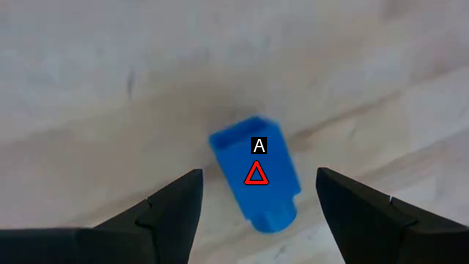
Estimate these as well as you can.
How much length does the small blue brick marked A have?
6.2cm.
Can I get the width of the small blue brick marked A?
3.1cm.
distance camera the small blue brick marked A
10.9cm.
